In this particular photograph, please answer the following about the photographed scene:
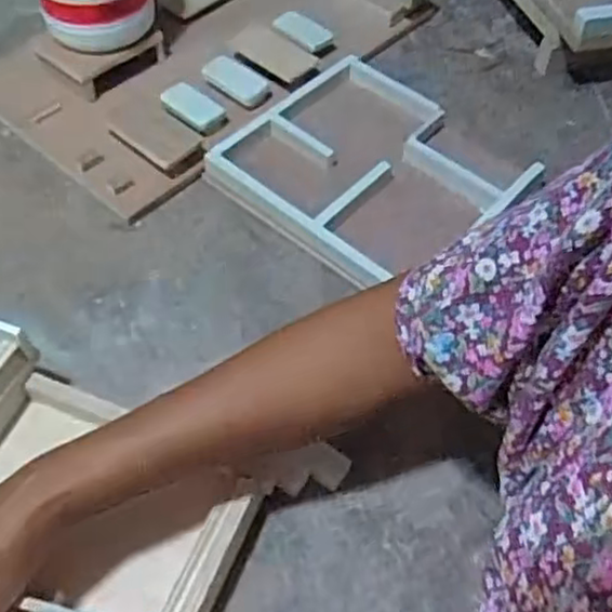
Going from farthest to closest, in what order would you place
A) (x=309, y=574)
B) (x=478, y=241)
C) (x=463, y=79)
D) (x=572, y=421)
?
(x=463, y=79), (x=309, y=574), (x=478, y=241), (x=572, y=421)

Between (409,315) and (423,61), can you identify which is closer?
(409,315)

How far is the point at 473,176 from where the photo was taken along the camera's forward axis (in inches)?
25.49

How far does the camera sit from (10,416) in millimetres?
497

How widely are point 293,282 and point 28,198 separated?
24.6cm

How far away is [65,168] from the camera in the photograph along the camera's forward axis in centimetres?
66.7

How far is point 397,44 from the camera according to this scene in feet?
2.57

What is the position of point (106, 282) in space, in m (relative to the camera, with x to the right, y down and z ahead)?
(-0.155, -0.019, 0.600)

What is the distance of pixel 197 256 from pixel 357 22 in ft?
1.09

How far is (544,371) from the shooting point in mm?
322

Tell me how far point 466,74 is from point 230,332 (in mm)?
388

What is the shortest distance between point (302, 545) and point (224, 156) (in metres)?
0.33

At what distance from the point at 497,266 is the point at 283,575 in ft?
0.80

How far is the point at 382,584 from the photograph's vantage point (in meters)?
0.47

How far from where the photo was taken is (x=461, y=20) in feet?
2.68

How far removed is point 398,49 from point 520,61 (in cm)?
13.0

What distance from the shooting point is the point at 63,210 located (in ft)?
2.12

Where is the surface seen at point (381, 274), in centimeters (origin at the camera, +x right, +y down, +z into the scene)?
(5.9, -2.5, 59.1)

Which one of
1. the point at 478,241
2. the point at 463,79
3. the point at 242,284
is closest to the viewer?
the point at 478,241

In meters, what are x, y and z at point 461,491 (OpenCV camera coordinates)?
(0.102, 0.120, 0.499)

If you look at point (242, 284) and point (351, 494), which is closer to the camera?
point (351, 494)

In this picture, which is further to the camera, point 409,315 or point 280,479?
point 280,479

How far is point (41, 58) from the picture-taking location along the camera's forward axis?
719 mm
